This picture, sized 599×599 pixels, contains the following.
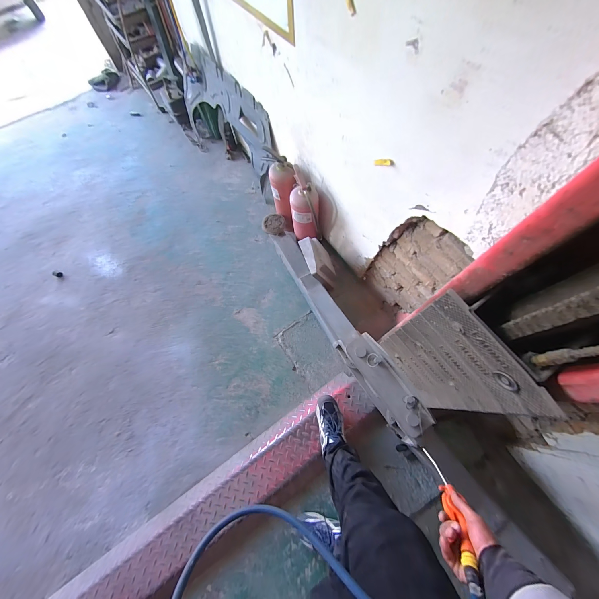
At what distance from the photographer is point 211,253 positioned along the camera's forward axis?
150.2cm

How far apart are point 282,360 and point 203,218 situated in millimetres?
1016

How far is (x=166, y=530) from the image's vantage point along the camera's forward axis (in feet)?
3.287

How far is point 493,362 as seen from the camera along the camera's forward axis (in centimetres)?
49.4

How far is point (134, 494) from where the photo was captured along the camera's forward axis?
1082 millimetres

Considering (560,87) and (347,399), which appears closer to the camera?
(560,87)

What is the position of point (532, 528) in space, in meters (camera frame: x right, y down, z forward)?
(0.904, 0.890, 1.010)

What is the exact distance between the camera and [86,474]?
3.756 ft

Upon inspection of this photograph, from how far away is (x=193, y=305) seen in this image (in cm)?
141.2

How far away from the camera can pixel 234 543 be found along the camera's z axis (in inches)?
40.05

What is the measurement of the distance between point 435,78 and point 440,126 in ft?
0.293

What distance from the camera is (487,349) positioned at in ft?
1.603

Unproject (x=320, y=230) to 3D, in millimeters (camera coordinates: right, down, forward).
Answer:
(109, -367, 1373)

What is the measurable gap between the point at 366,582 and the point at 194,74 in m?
2.243

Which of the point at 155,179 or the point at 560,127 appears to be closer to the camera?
the point at 560,127

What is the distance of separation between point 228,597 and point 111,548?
1.636ft

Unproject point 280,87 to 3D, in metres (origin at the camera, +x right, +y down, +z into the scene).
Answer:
(-0.072, -0.814, 0.995)

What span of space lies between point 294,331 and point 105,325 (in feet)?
3.289

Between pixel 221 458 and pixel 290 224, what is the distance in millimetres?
1168

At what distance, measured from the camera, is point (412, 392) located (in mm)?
968

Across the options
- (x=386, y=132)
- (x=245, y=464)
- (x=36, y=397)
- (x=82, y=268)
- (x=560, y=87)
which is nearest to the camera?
(x=560, y=87)

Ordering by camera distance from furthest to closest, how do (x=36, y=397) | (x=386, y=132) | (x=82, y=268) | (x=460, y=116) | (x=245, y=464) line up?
1. (x=82, y=268)
2. (x=36, y=397)
3. (x=245, y=464)
4. (x=386, y=132)
5. (x=460, y=116)

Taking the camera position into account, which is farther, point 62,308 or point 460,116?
point 62,308
